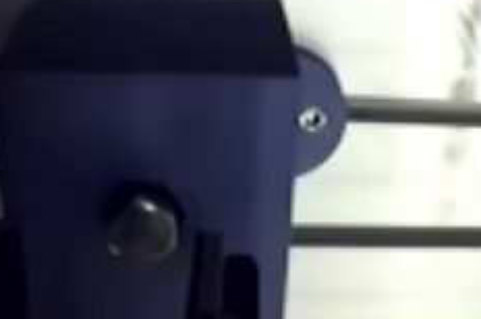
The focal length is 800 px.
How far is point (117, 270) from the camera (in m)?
0.20
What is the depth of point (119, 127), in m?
0.18
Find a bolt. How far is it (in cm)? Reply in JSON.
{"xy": [144, 226], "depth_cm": 18.9}
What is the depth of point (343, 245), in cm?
29.0
